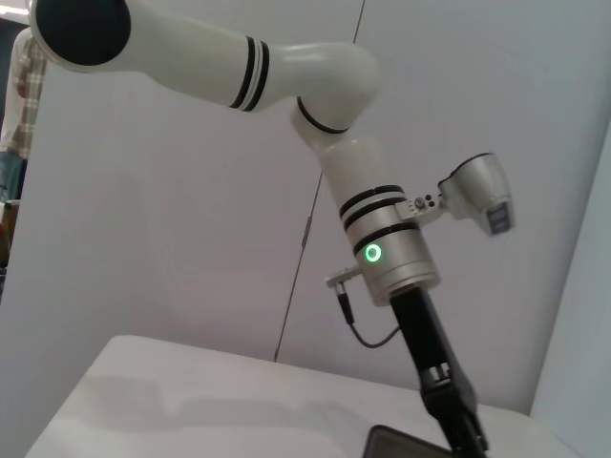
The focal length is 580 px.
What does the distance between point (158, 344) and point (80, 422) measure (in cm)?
21.3

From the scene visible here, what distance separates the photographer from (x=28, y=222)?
0.709m

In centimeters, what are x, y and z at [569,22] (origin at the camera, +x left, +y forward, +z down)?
(-32.2, 73.1, -26.1)

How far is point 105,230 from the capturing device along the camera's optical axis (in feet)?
2.356

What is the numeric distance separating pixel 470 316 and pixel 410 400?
0.141 metres

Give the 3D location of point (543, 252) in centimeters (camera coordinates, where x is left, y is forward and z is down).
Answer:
(-30.5, 76.7, 2.9)

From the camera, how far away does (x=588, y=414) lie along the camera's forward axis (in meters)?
0.676

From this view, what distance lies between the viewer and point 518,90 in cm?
73.8

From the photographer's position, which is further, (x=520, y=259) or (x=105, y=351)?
(x=520, y=259)

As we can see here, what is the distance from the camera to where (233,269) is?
29.12 inches

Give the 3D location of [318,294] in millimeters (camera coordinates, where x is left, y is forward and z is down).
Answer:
(-8, 754, 83)

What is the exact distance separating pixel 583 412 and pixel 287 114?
0.502 metres

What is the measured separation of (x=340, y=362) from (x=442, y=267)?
7.24 inches

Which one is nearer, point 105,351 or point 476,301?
point 105,351

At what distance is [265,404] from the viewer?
583 mm

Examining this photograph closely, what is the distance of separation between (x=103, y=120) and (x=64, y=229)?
0.464ft

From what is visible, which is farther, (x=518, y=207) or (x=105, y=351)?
(x=518, y=207)

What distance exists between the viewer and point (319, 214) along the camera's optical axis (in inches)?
29.12

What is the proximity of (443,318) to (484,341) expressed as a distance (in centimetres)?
6.4

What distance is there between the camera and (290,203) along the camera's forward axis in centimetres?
73.5

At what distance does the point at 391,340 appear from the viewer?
768 mm
